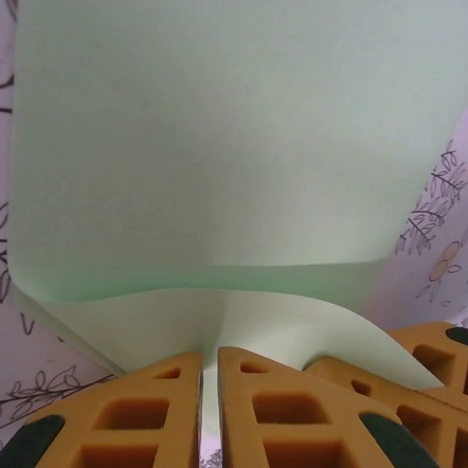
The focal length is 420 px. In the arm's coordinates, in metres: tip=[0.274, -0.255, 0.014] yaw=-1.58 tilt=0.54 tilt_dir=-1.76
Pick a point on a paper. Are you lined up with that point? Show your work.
Paper: pixel (229, 121)
Spot straight below the gripper: (199, 353)
Offset right in the image ≈ 0.008 m
Offset up in the image ≈ 0.054 m
Image right, in the arm's axes = (cos(yaw), sin(yaw)) = (cos(-1.58), sin(-1.58)) = (-0.009, -1.000)
Image up, in the arm's axes = (-sin(yaw), cos(yaw)) = (1.000, -0.009)
Move = offset right × image right + offset up × image up = 0.008 × (-0.009, -1.000) + 0.054 × (1.000, -0.009) = (0.054, -0.008) m
Goal = tip + move = (0.274, -0.255) + (0.054, -0.008) = (0.328, -0.263) m
Distance to move = √(0.054² + (-0.008)²) = 0.055 m
Lined up (within 0.02 m)? 0.055 ≥ 0.02, so no
